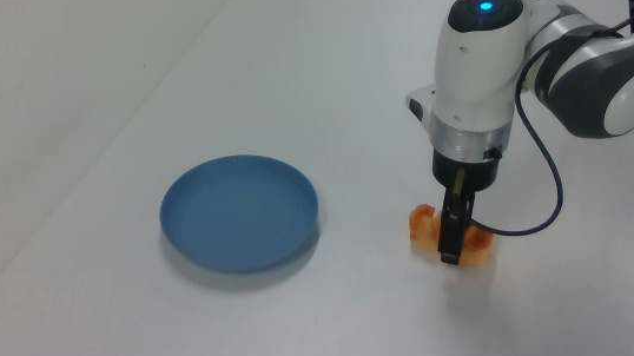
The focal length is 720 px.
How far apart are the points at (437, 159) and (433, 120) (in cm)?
5.6
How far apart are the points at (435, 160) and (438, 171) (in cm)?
1.3
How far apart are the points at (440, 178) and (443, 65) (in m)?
0.164
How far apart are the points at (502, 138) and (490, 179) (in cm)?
6.9
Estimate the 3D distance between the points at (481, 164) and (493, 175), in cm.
3.1
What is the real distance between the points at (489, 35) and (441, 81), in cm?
8.1
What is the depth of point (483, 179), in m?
0.821
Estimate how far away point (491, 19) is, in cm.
69.7
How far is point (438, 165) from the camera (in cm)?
83.4
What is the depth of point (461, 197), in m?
0.838
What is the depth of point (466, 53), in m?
0.710
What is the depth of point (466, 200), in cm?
84.1
